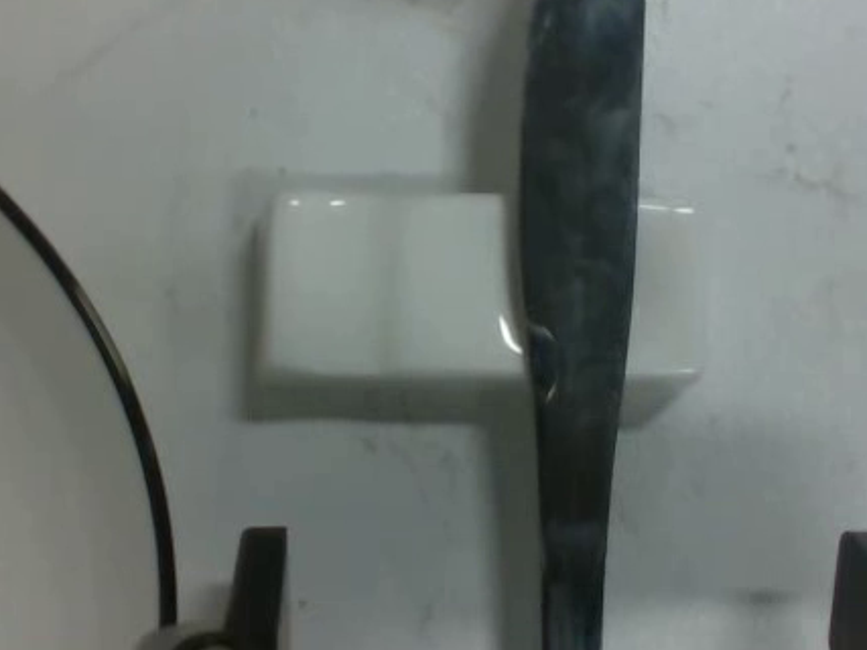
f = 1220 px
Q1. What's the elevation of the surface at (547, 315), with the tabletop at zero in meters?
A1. 0.02 m

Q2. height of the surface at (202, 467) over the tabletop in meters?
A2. 0.00 m

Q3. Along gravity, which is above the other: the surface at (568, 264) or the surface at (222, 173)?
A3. The surface at (568, 264)

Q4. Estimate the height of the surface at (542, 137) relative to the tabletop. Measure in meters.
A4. 0.02 m

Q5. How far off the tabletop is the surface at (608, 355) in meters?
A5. 0.02 m

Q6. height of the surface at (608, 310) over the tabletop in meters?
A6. 0.02 m

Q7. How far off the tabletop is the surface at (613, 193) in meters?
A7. 0.02 m

